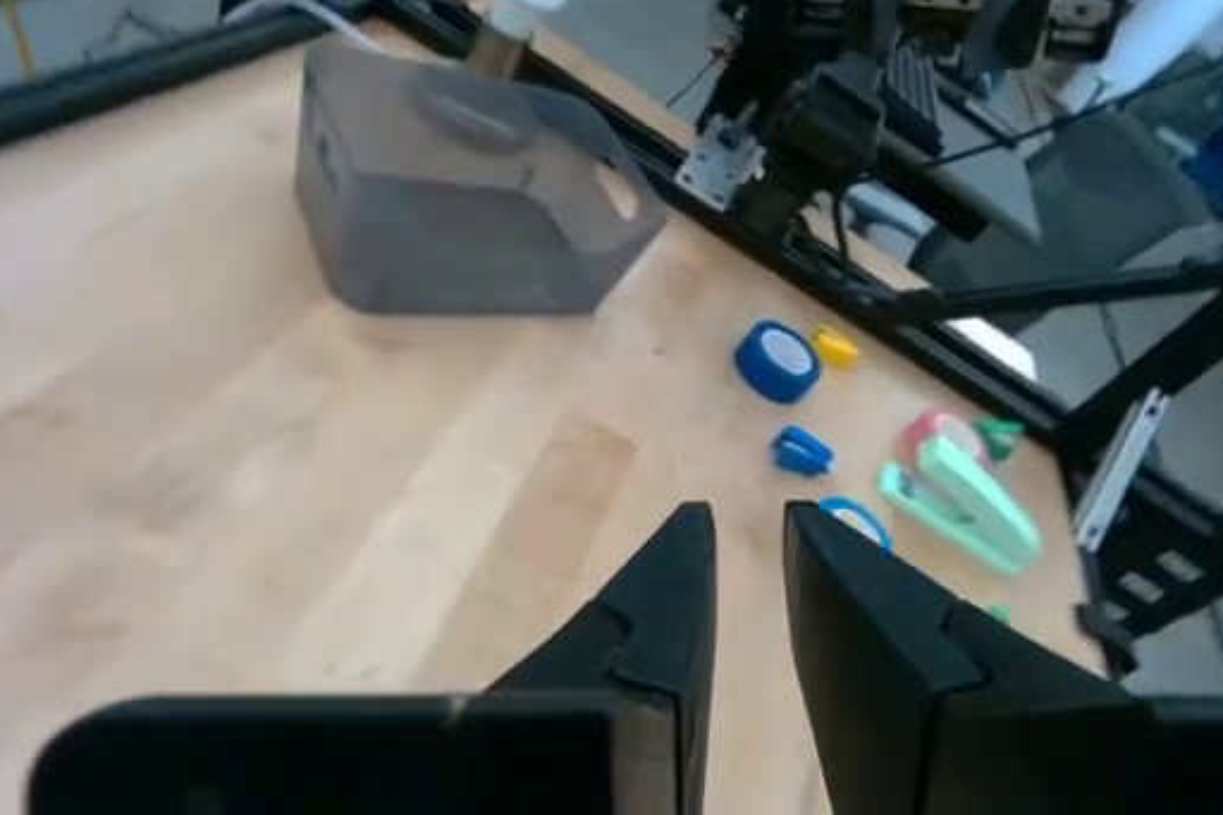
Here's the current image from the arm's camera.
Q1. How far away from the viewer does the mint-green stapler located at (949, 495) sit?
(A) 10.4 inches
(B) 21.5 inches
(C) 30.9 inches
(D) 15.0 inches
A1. (B)

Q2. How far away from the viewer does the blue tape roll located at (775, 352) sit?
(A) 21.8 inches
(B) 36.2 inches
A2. (A)

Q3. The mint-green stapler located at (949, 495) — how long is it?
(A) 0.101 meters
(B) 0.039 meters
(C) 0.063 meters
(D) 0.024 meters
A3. (A)

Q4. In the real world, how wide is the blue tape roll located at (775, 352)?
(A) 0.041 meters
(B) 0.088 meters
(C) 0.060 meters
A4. (C)

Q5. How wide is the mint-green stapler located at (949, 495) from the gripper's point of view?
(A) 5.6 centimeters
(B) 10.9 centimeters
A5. (A)

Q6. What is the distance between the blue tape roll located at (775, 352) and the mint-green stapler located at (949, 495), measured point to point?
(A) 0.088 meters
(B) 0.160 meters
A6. (B)

